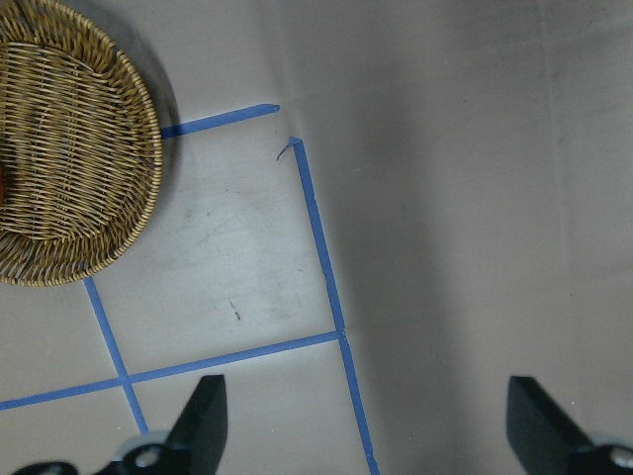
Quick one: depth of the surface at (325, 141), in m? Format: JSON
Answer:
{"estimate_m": 0.432}
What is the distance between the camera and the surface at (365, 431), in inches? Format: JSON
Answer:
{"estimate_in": 20.7}
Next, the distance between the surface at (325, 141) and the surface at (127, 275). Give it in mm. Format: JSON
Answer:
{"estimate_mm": 241}
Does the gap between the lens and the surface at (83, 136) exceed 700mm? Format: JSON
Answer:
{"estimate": false}
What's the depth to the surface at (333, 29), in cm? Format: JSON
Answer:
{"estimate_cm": 40.3}
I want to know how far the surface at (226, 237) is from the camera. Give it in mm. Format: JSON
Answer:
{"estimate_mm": 457}
